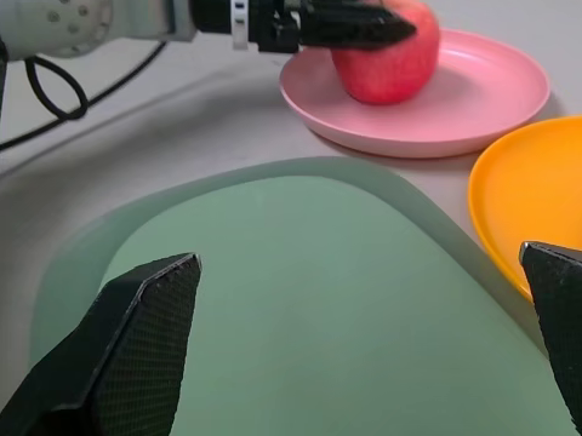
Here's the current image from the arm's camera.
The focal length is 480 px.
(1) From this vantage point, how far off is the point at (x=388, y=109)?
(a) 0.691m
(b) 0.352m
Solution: (b) 0.352m
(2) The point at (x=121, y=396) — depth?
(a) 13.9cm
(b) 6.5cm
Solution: (b) 6.5cm
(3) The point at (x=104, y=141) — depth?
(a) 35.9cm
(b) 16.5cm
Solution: (a) 35.9cm
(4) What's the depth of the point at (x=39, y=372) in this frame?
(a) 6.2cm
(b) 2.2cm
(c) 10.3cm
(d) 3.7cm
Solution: (a) 6.2cm
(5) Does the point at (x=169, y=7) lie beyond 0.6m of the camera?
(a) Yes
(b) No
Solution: (b) No
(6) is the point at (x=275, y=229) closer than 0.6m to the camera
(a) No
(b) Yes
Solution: (b) Yes
